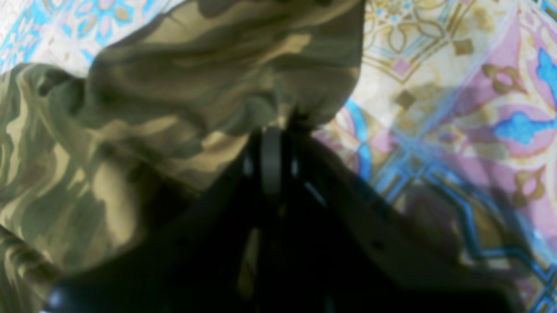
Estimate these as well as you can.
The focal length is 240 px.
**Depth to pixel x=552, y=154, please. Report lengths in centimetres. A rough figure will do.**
I'd estimate 9 centimetres.

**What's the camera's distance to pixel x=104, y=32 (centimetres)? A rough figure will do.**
About 17 centimetres.

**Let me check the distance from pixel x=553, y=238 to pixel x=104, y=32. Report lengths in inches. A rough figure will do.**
It comes to 10 inches.

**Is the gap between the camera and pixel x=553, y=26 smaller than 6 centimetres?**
no

